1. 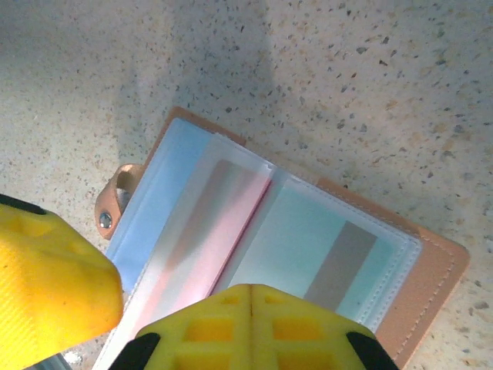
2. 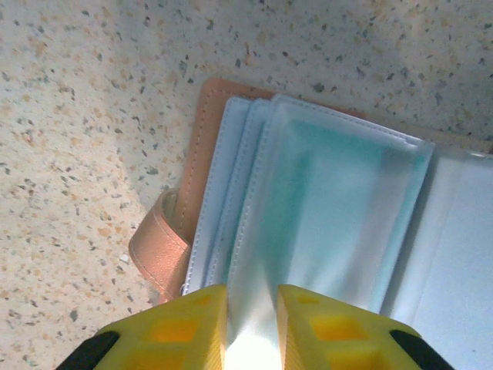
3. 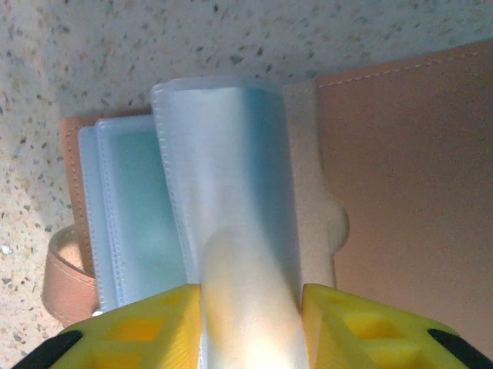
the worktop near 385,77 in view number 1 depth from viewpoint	12 centimeters.
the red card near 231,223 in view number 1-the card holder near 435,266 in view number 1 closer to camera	The card holder.
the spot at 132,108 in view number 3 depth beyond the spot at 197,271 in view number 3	2 centimeters.
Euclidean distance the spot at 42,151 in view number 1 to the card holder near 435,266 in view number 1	31 centimeters.
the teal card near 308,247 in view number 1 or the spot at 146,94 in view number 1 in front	The teal card near 308,247 in view number 1.
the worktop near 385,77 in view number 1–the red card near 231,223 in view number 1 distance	9 centimeters.
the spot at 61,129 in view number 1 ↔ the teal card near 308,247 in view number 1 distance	24 centimeters.
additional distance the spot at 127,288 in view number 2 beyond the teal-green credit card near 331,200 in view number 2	3 centimeters.
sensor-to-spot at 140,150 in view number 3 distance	11 centimeters.
